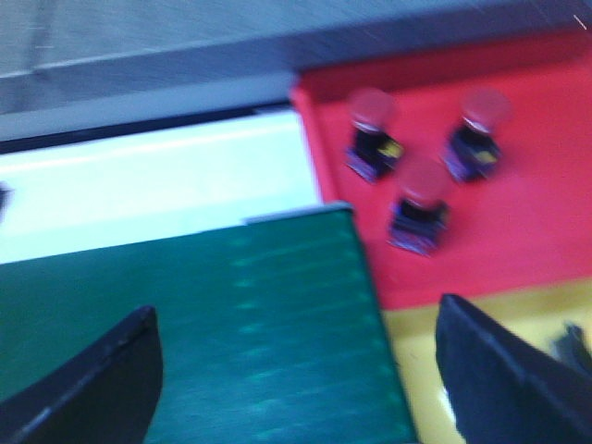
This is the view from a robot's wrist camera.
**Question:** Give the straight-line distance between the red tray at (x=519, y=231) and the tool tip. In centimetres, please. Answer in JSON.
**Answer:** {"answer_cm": 31.4}

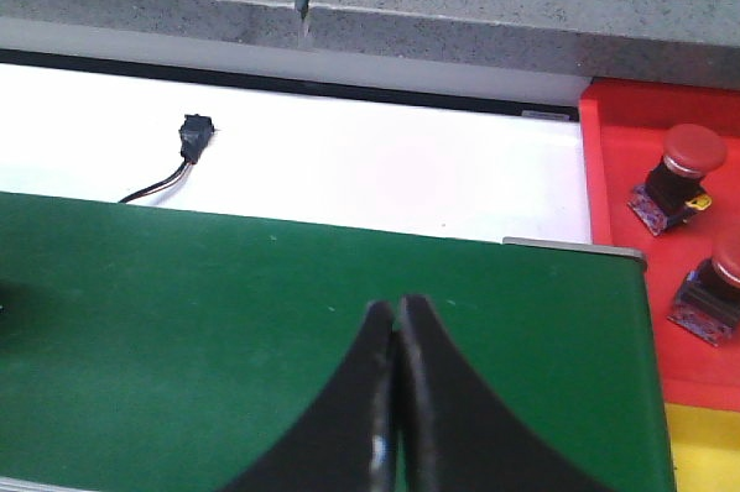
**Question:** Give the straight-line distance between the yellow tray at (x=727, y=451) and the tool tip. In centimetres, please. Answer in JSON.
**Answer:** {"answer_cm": 30.5}

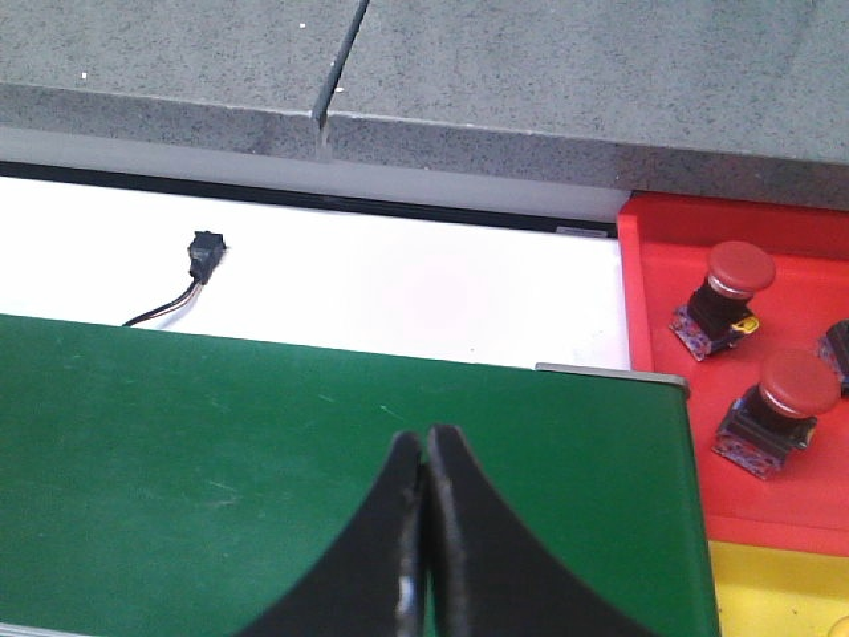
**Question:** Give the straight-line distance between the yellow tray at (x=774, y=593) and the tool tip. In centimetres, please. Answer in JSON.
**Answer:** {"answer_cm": 30.4}

